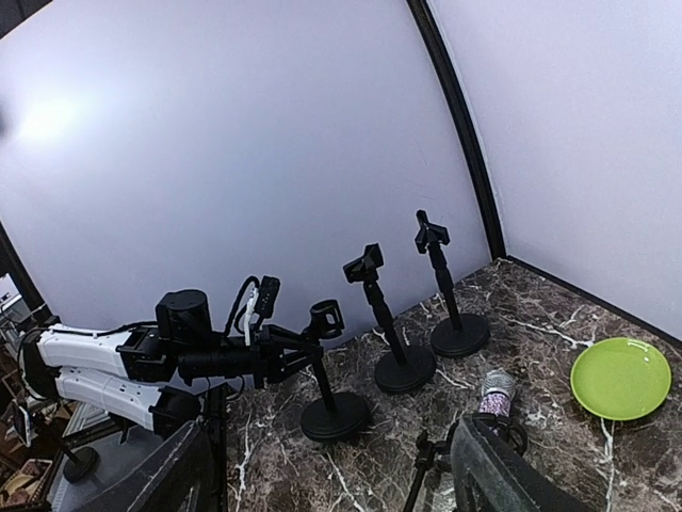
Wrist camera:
Prompt: camera to the surface at (386, 355) distance pls
a. 30.7 centimeters b. 64.1 centimeters c. 133.8 centimeters
Response: b.

Prompt: If I'm looking through this camera, how far away is the surface at (201, 157)?
a. 38.8 centimeters b. 105.4 centimeters c. 63.9 centimeters
Response: c.

Prompt: Please identify which of the surface at (432, 60) and the surface at (253, 34) is nearest the camera.
a. the surface at (253, 34) b. the surface at (432, 60)
Response: a.

Prompt: Determine whether the surface at (473, 326) is located at a distance greater than 100 centimeters from the camera.
a. Yes b. No
Response: b.

Prompt: In the actual world, the surface at (201, 157) is how far from the surface at (253, 34)?
a. 54.1 centimeters b. 25.6 centimeters
Response: b.

Prompt: Checking: how far is the surface at (149, 36) from my camera right now?
a. 54.5 centimeters b. 97.4 centimeters c. 174.1 centimeters
Response: a.

